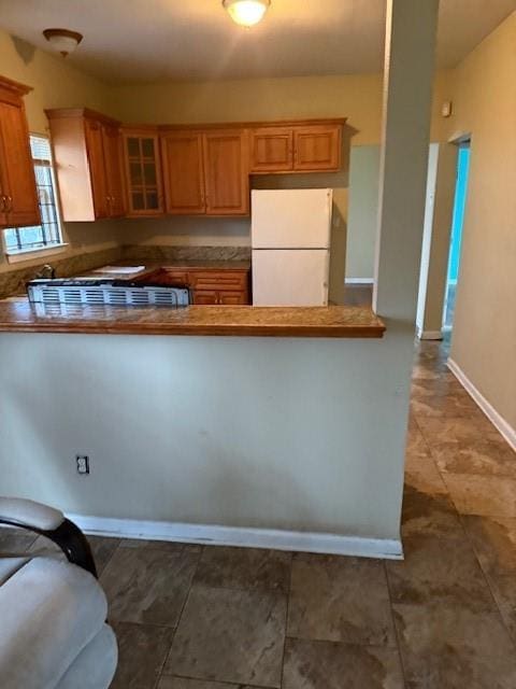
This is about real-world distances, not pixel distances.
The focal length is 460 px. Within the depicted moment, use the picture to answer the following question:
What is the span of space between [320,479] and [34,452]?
1.26 m

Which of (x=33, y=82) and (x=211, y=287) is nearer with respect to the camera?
(x=33, y=82)

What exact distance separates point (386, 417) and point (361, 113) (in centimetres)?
369

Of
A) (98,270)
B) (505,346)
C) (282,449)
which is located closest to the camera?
(282,449)

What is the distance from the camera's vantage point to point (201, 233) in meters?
4.97

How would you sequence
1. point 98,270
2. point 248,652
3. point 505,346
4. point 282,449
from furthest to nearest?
point 98,270 → point 505,346 → point 282,449 → point 248,652

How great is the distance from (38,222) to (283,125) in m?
2.39

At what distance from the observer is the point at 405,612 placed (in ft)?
5.50

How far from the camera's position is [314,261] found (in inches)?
163

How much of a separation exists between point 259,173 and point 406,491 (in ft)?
10.6

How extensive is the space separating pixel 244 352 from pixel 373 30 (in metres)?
2.80

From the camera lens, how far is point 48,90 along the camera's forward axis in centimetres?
369

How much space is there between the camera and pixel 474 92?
3648 millimetres

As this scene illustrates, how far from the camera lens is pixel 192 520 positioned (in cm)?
204

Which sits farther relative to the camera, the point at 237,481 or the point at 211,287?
the point at 211,287

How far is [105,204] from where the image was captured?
412 cm

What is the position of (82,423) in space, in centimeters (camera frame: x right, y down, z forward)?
(-75, 34, 197)

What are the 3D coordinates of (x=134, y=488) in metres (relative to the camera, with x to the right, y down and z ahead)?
(-0.54, 0.63, 2.04)

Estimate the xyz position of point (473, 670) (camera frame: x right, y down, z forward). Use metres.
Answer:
(0.68, 1.03, 1.47)

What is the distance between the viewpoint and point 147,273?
412 centimetres

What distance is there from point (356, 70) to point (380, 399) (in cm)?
368

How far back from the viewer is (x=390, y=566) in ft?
6.20

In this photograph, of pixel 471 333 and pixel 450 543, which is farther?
pixel 471 333
